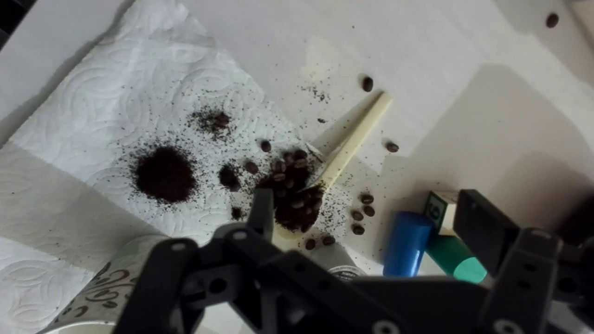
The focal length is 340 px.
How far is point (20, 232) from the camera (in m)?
0.262
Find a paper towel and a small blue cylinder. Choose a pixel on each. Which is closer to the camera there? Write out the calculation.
Paper towel: pixel (155, 74), depth ≈ 24.3 cm
Small blue cylinder: pixel (413, 225), depth ≈ 28.5 cm
Comparison: 24.3 < 28.5
Closer to the camera: paper towel
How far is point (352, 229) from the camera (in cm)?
30.7
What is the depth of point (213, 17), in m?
0.237
